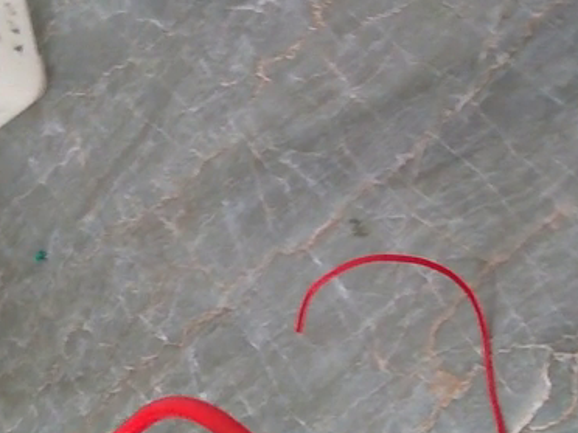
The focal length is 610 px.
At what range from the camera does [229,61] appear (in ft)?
0.830

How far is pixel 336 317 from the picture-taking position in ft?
0.719

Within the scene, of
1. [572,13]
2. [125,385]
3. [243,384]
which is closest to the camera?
[572,13]

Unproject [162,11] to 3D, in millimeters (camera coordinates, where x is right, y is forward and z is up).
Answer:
(-55, 275, 90)

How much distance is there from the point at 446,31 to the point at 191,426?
0.183 m

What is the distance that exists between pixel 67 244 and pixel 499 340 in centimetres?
20.8

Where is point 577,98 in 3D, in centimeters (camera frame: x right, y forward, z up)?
(8.8, 17.9, 3.6)

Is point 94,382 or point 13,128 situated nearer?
point 94,382

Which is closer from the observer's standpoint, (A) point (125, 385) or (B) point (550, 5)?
(B) point (550, 5)

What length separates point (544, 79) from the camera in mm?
184

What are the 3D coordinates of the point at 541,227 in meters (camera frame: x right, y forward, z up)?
(0.078, 0.182, -0.003)

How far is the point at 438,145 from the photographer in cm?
20.2

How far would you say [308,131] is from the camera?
230 millimetres

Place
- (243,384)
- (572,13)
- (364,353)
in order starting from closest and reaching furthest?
(572,13), (364,353), (243,384)

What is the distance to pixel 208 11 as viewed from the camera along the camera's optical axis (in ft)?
0.854

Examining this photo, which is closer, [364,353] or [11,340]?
[364,353]

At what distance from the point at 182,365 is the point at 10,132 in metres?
0.163

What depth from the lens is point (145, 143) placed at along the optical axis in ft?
0.906

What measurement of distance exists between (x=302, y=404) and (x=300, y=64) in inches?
5.05

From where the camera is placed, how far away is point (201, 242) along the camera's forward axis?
0.256 metres

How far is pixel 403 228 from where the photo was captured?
0.680 ft

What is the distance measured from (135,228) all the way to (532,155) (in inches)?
6.77
